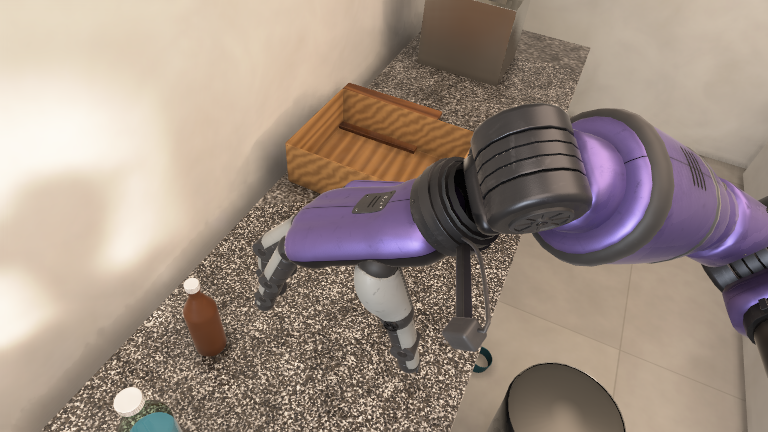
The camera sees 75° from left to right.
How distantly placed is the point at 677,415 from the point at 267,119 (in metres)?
2.021

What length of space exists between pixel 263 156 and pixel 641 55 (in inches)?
103.78

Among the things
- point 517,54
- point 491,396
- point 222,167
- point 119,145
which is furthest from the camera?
point 517,54

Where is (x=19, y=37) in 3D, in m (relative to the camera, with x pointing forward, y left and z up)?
(0.805, 0.583, 0.285)

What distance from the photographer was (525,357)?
7.333 feet

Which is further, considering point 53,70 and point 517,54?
point 517,54

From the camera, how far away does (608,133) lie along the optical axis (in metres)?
0.432

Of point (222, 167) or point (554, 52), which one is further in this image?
point (554, 52)

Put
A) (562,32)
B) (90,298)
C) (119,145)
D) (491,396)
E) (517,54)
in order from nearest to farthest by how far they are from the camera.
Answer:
1. (119,145)
2. (90,298)
3. (491,396)
4. (517,54)
5. (562,32)

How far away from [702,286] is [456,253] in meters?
2.701

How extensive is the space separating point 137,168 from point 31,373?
0.487 metres

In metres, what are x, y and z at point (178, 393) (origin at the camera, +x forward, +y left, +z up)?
(1.102, 0.450, -0.388)

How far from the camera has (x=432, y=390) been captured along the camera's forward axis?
45.26 inches

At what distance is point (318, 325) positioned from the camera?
1.245 m

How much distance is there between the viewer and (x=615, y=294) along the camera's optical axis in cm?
251.7

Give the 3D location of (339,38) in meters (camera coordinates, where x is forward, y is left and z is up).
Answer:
(1.841, 0.163, 0.649)

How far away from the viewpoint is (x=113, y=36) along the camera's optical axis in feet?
3.160

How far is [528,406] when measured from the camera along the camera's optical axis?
1482 millimetres

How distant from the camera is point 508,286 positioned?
250.2 cm

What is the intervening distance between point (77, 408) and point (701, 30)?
11.314ft

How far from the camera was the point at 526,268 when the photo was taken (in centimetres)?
259.2

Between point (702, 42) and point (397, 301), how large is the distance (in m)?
3.272

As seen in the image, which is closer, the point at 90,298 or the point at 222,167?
the point at 90,298
